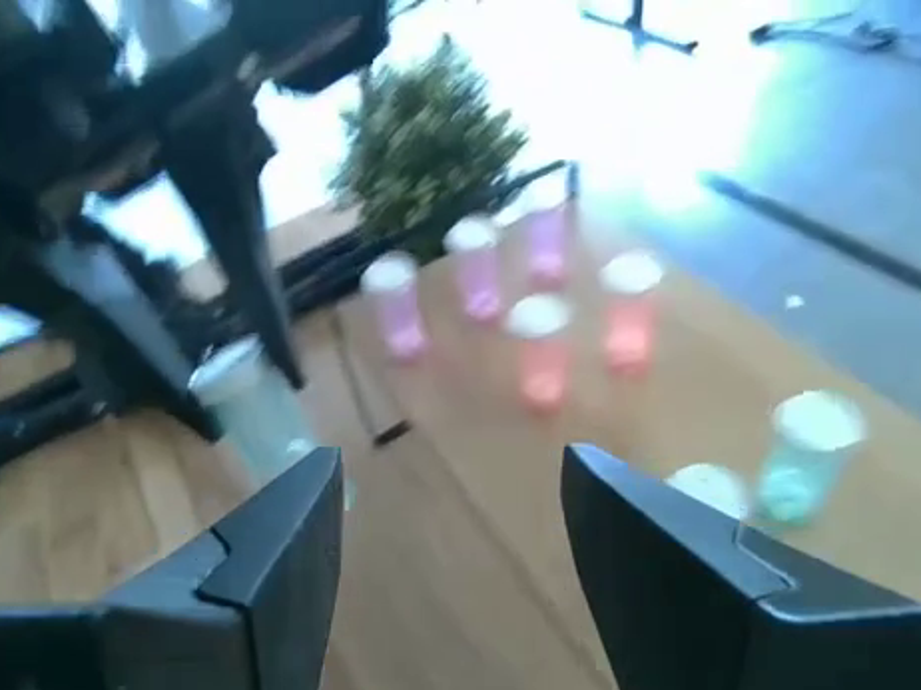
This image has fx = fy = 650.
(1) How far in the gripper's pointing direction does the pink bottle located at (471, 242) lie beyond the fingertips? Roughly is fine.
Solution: 269 mm
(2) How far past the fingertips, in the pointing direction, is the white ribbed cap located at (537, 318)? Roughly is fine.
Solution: 201 mm
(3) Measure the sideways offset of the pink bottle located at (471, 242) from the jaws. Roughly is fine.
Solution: 28 mm right
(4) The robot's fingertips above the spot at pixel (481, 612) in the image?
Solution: yes
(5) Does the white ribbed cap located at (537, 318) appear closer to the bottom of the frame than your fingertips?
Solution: no
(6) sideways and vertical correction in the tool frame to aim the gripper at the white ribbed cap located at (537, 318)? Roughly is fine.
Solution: 54 mm right, then 34 mm down
